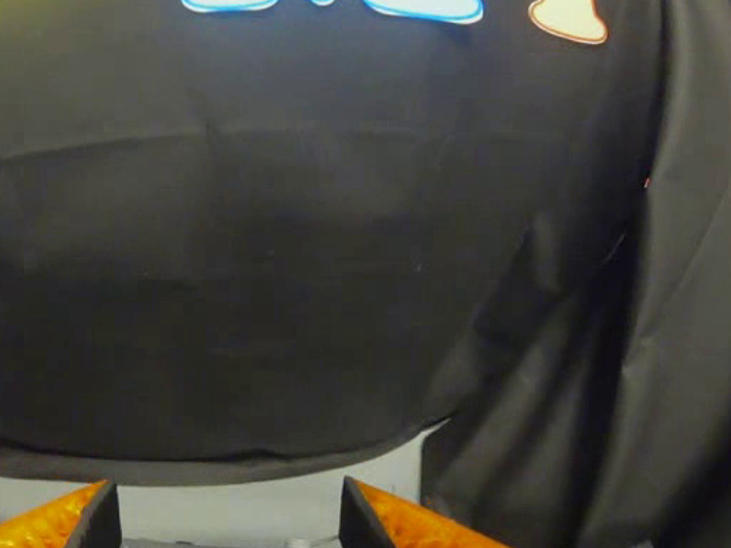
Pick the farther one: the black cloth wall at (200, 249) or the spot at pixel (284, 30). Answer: black cloth wall at (200, 249)
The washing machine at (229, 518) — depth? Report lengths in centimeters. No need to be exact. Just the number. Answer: 92
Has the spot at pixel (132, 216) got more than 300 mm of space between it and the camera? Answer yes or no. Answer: yes
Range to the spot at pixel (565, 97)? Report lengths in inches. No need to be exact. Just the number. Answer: 25
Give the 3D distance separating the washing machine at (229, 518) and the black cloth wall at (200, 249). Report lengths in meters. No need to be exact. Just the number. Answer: 0.76
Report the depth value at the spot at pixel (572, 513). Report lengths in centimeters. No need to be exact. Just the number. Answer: 78
